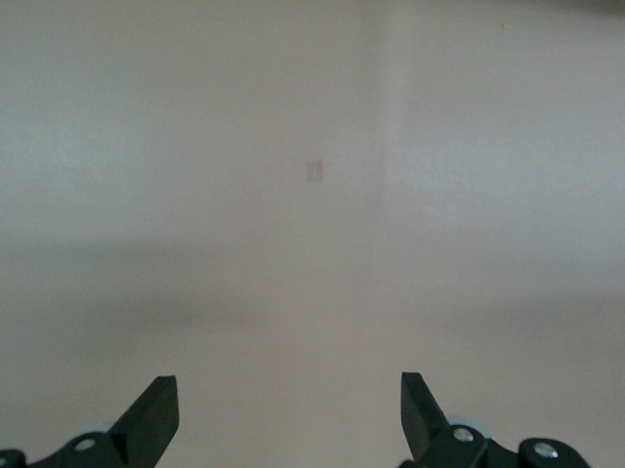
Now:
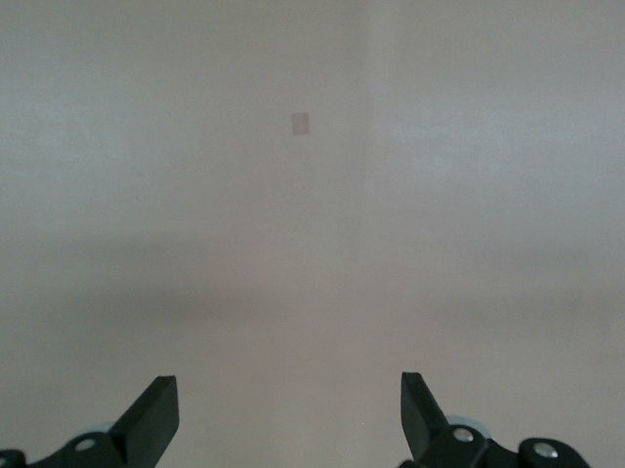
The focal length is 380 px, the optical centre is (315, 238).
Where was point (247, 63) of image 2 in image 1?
[262, 111]
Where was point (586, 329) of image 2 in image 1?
[598, 373]
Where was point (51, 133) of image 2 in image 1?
[64, 177]
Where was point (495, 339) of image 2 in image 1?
[507, 384]
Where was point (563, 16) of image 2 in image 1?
[570, 68]
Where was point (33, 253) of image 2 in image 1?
[41, 298]
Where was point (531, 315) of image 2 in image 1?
[543, 359]
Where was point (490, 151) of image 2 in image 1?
[501, 197]
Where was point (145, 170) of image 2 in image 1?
[158, 214]
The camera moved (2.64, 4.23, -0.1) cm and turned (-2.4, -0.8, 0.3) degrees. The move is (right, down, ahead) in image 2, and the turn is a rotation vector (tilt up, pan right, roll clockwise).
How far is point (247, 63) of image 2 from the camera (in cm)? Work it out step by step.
Same point in image 1: (262, 111)
Lens distortion: small
With the camera's turn undone = (262, 111) rotated by (2.4, 0.8, -0.3) degrees = (266, 94)
Disparity in y = 94 - 63 = 31 px
Pixels from centre = 94 - 238 = -144 px
Depth = (focal length · move down - pixels from centre · move ahead) / disparity = (380 · 4.23 - (-144) · (-0.1)) / 31 = (1607.4 - 14.4) / 31 = 1593 / 31 = 51.4 cm
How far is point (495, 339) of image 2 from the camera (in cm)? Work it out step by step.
Same point in image 1: (507, 384)
Lens distortion: small
With the camera's turn undone = (507, 384) rotated by (2.4, 0.8, -0.3) degrees = (511, 366)
Disparity in y = 366 - 339 = 27 px
Pixels from centre = 366 - 238 = 128 px
Depth = (focal length · move down - pixels from centre · move ahead) / disparity = (380 · 4.23 - 128 · (-0.1)) / 27 = (1607.4 - (-12.8)) / 27 = 1620.2 / 27 = 60.0 cm
